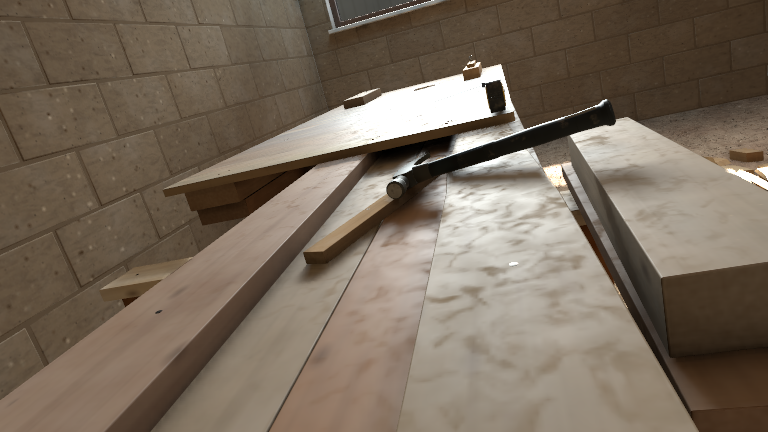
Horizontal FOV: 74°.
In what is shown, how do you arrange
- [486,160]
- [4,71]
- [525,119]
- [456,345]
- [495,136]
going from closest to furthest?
[456,345] < [486,160] < [495,136] < [4,71] < [525,119]

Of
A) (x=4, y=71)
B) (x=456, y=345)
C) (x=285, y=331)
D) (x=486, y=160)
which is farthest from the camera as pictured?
(x=4, y=71)

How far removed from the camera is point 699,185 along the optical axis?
491mm

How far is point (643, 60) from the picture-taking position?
391.6cm

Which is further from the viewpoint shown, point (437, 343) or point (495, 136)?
point (495, 136)

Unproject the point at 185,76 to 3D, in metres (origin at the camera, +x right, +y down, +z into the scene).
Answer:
(-0.987, -0.694, 2.559)

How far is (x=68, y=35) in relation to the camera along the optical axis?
1.899 m

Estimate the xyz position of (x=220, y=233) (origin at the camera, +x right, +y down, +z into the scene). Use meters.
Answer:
(-0.830, 0.089, 2.611)

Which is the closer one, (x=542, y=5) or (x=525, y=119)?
(x=542, y=5)

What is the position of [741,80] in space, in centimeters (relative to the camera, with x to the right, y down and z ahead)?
(266.2, -100.9, 383.0)

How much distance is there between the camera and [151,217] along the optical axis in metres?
2.152

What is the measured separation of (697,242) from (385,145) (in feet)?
2.608

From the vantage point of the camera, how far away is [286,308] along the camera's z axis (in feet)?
1.685

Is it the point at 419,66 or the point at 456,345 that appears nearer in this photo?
the point at 456,345

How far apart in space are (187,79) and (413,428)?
2636 millimetres

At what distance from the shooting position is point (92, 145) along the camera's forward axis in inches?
75.51

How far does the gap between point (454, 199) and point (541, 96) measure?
150.56 inches

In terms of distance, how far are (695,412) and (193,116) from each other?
2598mm

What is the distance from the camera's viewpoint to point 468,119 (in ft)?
3.619

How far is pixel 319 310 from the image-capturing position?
490 millimetres

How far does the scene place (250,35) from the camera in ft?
10.908

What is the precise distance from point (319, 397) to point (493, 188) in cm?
36.8

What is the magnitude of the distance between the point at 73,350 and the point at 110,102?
72.84 inches
